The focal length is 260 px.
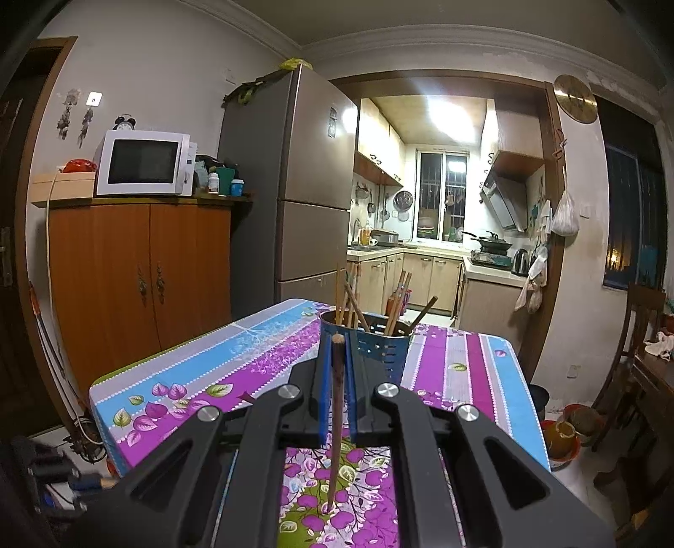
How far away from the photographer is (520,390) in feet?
1.348

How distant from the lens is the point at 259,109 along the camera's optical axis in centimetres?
107.4

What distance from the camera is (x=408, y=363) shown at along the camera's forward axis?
21.60 inches

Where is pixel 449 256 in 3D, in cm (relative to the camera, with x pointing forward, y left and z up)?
(296.1, -136.4, 28.1)

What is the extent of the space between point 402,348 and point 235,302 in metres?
1.124

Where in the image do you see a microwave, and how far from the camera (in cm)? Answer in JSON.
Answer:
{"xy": [143, 162], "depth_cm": 66.0}

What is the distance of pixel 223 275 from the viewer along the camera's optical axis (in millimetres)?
1122

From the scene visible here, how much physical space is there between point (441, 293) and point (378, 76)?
2.563 m

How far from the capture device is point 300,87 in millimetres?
935

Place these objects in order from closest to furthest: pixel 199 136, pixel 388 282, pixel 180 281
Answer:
1. pixel 180 281
2. pixel 199 136
3. pixel 388 282

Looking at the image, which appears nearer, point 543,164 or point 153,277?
point 153,277

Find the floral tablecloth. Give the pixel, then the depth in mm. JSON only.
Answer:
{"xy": [211, 380], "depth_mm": 425}

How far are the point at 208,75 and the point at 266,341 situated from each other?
5.078ft

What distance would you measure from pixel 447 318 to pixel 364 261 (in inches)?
65.16

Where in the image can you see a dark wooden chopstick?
[336, 426]

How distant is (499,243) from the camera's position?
77.13 inches

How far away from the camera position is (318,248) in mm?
1286

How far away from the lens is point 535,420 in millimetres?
312

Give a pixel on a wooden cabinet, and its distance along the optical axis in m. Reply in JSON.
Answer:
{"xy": [139, 287], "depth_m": 0.744}

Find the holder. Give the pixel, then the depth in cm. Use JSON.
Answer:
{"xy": [381, 344], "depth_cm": 36.5}

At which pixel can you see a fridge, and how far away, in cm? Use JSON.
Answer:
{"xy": [291, 202], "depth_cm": 106.8}

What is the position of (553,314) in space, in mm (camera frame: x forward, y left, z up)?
(1109, -1253, -208)

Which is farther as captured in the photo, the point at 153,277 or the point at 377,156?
the point at 377,156
